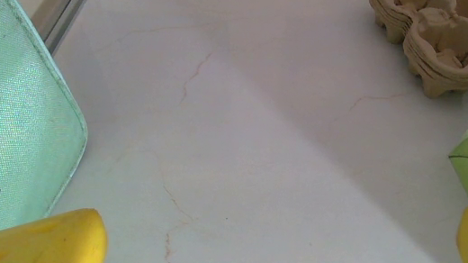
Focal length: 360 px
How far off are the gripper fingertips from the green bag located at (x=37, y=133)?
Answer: 269 millimeters
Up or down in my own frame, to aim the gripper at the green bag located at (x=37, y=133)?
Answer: down
